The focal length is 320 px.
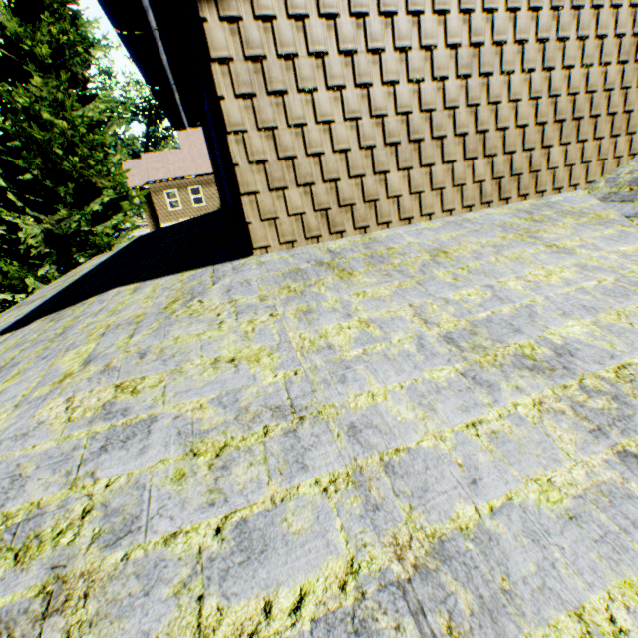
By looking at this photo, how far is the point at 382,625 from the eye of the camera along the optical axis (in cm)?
110

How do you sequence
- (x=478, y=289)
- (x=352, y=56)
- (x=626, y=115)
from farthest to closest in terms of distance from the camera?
(x=626, y=115) > (x=352, y=56) > (x=478, y=289)

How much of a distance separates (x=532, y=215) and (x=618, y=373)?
9.57 feet

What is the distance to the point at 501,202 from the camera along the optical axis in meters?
4.49

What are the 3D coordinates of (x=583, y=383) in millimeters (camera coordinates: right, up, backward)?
(1557, -378, -1877)

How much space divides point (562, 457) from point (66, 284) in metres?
9.55

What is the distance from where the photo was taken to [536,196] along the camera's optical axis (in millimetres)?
4637

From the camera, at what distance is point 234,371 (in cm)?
218

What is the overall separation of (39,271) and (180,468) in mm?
14605

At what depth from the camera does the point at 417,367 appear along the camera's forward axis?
2.08m

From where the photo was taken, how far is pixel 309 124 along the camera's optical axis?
11.1 ft

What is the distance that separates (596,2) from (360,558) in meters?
6.32

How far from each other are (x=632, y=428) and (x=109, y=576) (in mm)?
2503

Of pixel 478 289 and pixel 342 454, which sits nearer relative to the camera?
pixel 342 454

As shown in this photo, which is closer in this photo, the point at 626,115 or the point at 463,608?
the point at 463,608

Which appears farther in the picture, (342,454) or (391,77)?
(391,77)

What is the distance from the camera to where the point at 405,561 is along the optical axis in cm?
124

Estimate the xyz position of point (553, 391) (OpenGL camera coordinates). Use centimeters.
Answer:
(136, -42, -185)

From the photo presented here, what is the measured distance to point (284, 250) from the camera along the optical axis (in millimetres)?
3791

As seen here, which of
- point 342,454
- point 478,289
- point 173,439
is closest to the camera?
point 342,454

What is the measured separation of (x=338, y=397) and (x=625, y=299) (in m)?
2.45

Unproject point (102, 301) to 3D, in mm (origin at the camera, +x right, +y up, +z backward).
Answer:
(-2984, 240, -4391)

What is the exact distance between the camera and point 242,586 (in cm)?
122
